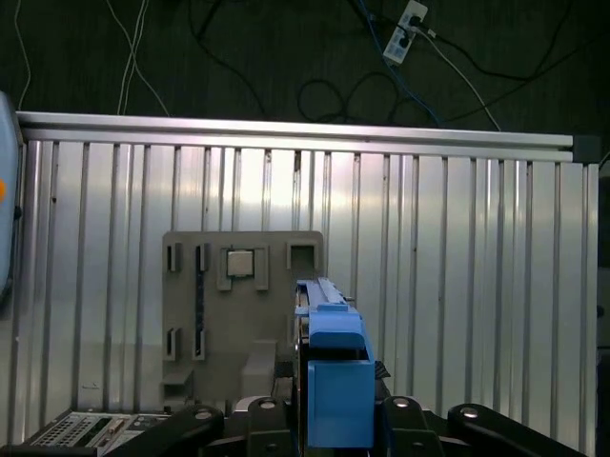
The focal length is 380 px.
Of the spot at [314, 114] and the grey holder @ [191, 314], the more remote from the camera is the spot at [314, 114].
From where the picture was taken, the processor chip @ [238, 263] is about forty-eight centimetres away.
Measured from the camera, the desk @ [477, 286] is fifty-one centimetres away.
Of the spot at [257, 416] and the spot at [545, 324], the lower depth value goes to the spot at [257, 416].
